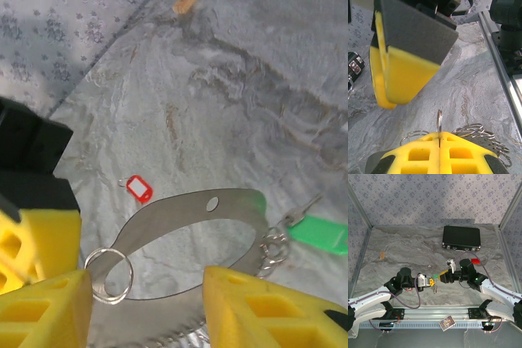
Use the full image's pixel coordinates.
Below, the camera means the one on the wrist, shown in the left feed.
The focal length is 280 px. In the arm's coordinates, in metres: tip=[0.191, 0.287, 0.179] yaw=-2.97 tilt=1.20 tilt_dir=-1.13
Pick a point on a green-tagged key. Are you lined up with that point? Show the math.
Green-tagged key: at (325, 235)
Going straight down, the gripper lands at: (276, 340)
Offset right in the picture ≈ 0.055 m
Offset up in the picture ≈ 0.059 m
Picture right, in the arm's axes = (cos(yaw), sin(yaw)) = (cos(-2.97), sin(-2.97)) = (-0.985, -0.171)
Picture up, in the arm's axes = (-sin(yaw), cos(yaw)) = (0.171, -0.985)
Move = offset right × picture right + offset up × picture up = 0.055 × (-0.985, -0.171) + 0.059 × (0.171, -0.985) = (-0.044, -0.068) m
Target = tip + move = (0.191, 0.287) + (-0.044, -0.068) = (0.147, 0.219) m
Length of the move = √((-0.044)² + (-0.068)²) = 0.081 m
Lined up (within 0.02 m)? 0.081 ≥ 0.02, so no
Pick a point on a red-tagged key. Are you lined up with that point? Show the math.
Red-tagged key: at (138, 187)
Going straight down, the gripper lands at: (276, 340)
Offset right in the picture ≈ -0.115 m
Offset up in the picture ≈ 0.178 m
Picture right, in the arm's axes = (cos(yaw), sin(yaw)) = (cos(-2.97), sin(-2.97)) = (-0.985, -0.171)
Picture up, in the arm's axes = (-sin(yaw), cos(yaw)) = (0.171, -0.985)
Move = offset right × picture right + offset up × picture up = -0.115 × (-0.985, -0.171) + 0.178 × (0.171, -0.985) = (0.144, -0.156) m
Target = tip + move = (0.191, 0.287) + (0.144, -0.156) = (0.335, 0.131) m
Length of the move = √(0.144² + (-0.156)²) = 0.212 m
Lined up (within 0.02 m)? 0.212 ≥ 0.02, so no
